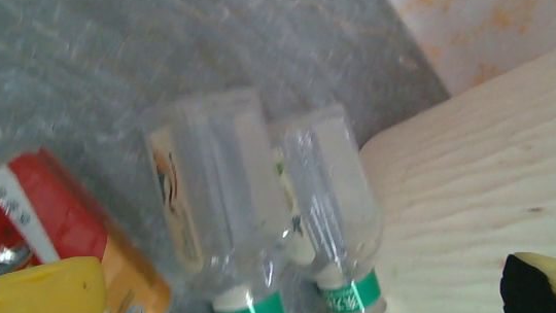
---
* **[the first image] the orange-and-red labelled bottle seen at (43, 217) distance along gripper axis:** 1.9 inches.
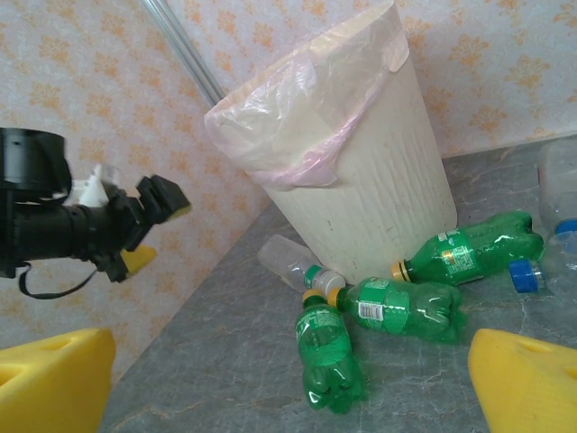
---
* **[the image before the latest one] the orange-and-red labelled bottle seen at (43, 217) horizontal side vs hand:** Left.
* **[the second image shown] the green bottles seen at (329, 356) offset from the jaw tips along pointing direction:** 7.7 inches.
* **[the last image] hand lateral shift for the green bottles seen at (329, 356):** Right: 1.5 inches.
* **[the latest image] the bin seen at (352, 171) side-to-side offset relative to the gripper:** Right: 2.5 inches.
